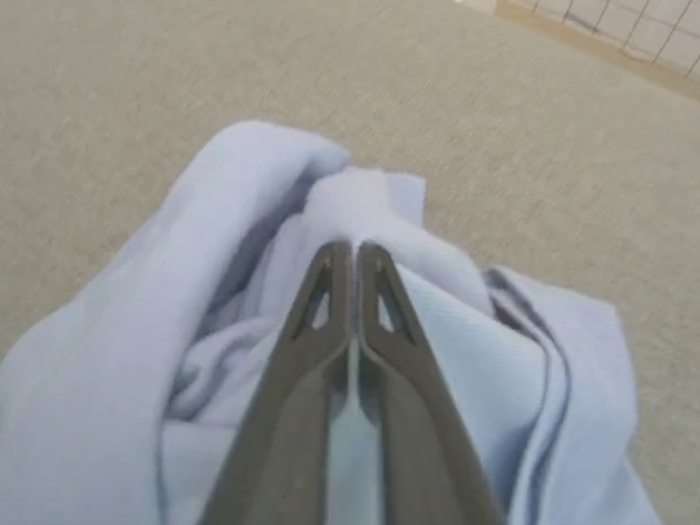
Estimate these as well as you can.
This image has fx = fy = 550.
How far does the spot at column 642, row 46 lie from the point of view of this shot?
77.7cm

Distance, the spot at column 164, row 115 to the spot at column 0, row 185?
8.9cm

What is the true 3D distance from the spot at column 632, row 155 to the spot at column 156, row 48?
28.2cm

Next: the spot at column 156, row 48 or the spot at column 0, row 185, which is closer to the camera?
the spot at column 0, row 185

Depth to the spot at column 164, row 115, please.
29.0cm

